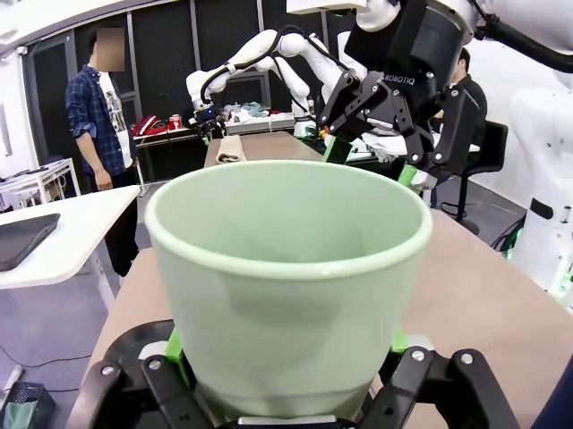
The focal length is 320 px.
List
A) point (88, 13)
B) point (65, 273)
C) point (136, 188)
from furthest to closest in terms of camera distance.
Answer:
point (88, 13), point (136, 188), point (65, 273)

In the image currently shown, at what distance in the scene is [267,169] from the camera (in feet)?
0.42

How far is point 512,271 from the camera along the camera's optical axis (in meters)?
0.40

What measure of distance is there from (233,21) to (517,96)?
14.019ft

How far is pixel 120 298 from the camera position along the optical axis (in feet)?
1.42

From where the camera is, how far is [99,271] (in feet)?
2.73

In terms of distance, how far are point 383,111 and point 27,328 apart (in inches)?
96.02

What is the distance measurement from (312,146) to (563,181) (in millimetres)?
1601

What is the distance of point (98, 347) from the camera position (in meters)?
0.34

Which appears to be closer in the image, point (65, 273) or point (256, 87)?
point (65, 273)

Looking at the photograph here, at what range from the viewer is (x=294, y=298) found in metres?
0.06

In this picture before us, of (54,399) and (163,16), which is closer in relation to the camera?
(54,399)

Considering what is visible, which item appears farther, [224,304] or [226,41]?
[226,41]

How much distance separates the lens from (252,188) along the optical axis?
0.13 meters

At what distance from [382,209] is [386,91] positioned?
17.6 centimetres

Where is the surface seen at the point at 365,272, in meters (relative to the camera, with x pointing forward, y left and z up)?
(0.064, -0.016, -0.010)

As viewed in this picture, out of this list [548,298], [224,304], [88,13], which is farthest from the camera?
[88,13]

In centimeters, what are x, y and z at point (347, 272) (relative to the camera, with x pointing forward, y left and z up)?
(6.3, -1.2, -1.0)

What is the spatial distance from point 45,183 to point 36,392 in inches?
102.97

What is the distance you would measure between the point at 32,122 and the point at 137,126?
6.350 feet

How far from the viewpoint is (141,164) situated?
161.26 inches

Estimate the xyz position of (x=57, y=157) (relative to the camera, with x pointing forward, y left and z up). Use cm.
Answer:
(396.8, 343.7, 95.5)

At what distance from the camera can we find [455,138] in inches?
7.45
